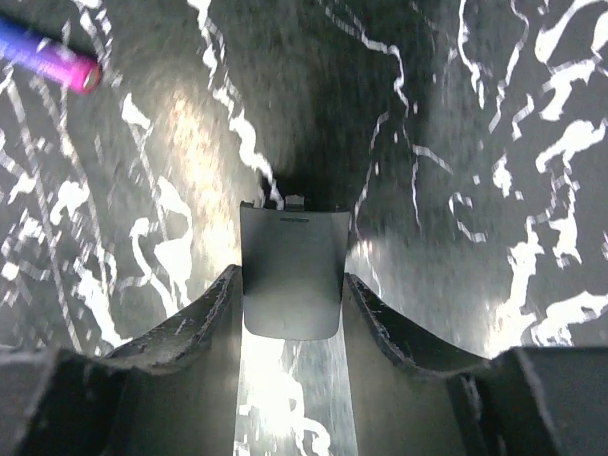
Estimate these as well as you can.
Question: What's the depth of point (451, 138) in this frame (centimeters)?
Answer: I'd estimate 13.6 centimeters.

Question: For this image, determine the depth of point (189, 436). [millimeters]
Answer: Depth: 60 millimeters.

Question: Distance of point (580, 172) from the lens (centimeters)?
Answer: Looks like 13.9 centimeters.

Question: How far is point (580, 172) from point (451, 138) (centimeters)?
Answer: Looks like 4.9 centimeters.

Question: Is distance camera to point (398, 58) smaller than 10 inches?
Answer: yep

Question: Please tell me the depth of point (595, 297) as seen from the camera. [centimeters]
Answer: About 16.3 centimeters from the camera.

